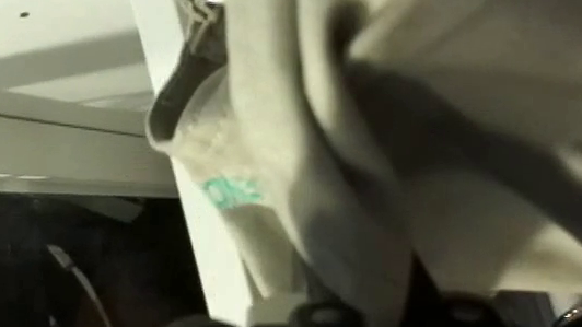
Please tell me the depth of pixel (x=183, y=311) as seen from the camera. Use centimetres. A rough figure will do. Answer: 57 centimeters
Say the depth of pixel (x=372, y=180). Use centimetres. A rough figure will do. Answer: 14 centimeters
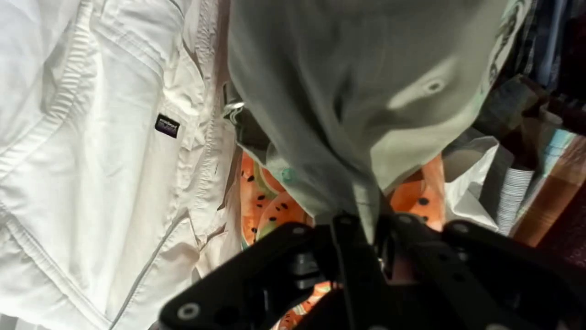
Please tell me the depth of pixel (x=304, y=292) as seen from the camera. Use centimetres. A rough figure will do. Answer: 12 centimeters
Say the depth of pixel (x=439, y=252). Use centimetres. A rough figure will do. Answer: 10 centimeters
